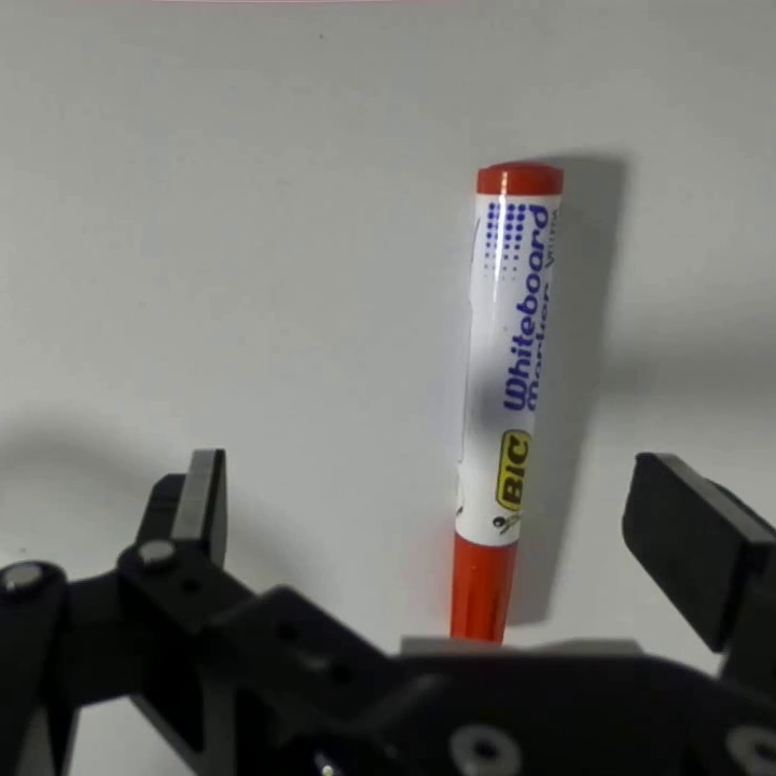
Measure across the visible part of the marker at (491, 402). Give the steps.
Actual size ≈ 1.8 cm
Opposite edges: (465, 400), (536, 406)
Apparent size = √((536 - 465)² + (406 - 400)²) = 71 px
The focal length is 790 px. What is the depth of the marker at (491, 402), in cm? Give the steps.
Distance from the camera = focal length × actual size / apparent size = 790 × 1.8 / 71 = 20.0 cm
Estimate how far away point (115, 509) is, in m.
0.241
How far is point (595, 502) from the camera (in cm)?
22.8
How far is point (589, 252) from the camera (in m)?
0.206
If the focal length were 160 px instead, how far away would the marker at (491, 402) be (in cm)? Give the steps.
Distance from the camera = focal length × actual size / apparent size = 160 × 1.8 / 71 = 4.1 cm
